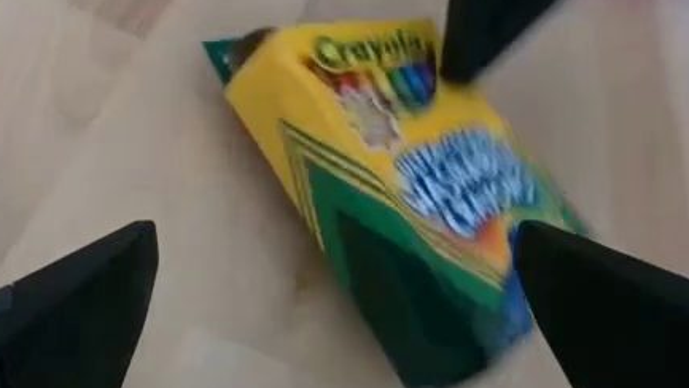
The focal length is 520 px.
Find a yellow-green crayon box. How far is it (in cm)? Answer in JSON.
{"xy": [412, 182], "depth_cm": 13.7}
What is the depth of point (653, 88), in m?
0.248
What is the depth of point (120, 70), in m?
0.155
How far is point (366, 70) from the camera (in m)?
0.155
